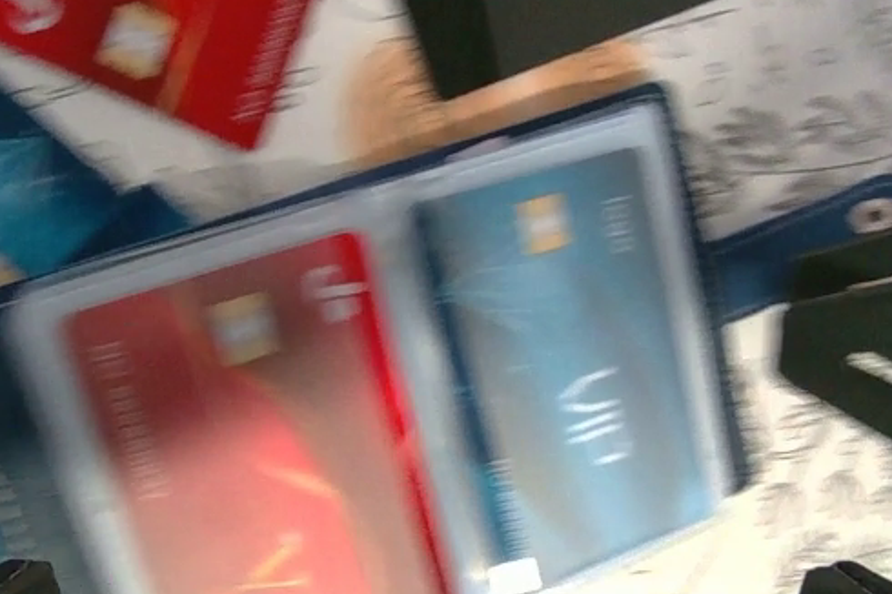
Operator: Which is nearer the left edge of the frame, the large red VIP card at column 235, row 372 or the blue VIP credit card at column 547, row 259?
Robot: The large red VIP card.
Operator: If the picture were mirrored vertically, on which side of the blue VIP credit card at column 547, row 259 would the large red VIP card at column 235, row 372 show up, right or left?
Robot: Left.
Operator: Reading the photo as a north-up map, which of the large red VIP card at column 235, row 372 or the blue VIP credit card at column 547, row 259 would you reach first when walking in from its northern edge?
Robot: The blue VIP credit card.
